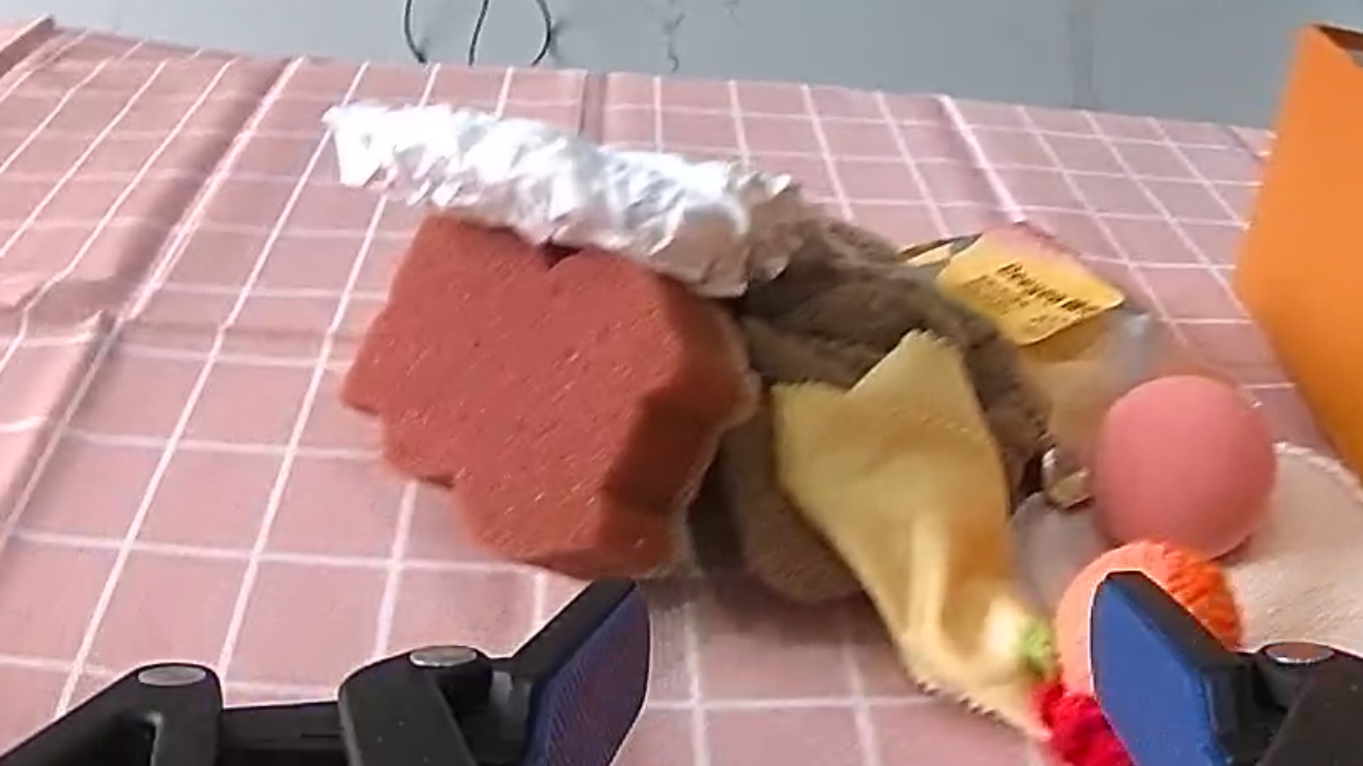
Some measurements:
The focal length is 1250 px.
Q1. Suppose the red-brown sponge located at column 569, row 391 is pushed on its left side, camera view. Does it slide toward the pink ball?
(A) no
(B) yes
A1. B

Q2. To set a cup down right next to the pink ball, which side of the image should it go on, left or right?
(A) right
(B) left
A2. A

